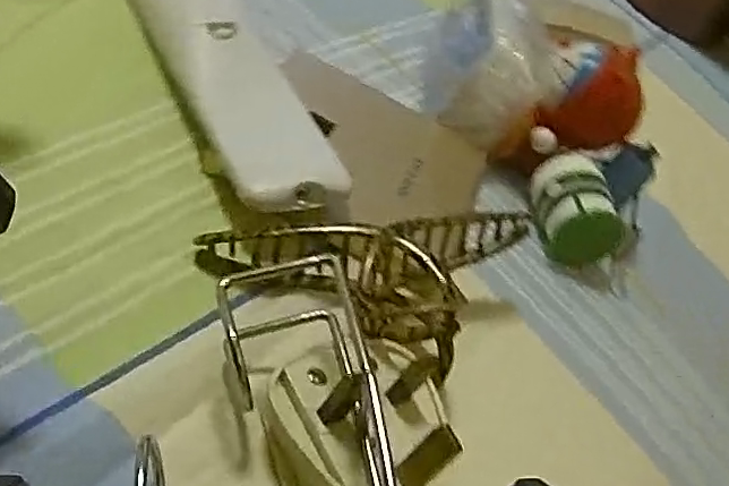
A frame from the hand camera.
Suppose you tipped the photo onto its side so its top edge faced right. Which of the white remote at pixel (x=247, y=108) or the green-and-white spool at pixel (x=574, y=211) would sit nearer the left edge? Format: JSON -> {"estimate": "the green-and-white spool"}
The white remote at pixel (x=247, y=108) lands on which side, right or left, if the image is flipped top-to-bottom? Format: JSON -> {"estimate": "left"}
Which direction, left or right, should a viewer glance to move from the white remote at pixel (x=247, y=108) over to the green-and-white spool at pixel (x=574, y=211) in this picture? Format: JSON -> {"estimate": "right"}
Which half of the photo could you skip when looking for the green-and-white spool at pixel (x=574, y=211), left or right? Format: JSON -> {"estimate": "left"}
Reading the image from its top edge downward, does the green-and-white spool at pixel (x=574, y=211) come after the white remote at pixel (x=247, y=108)? Format: JSON -> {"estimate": "yes"}
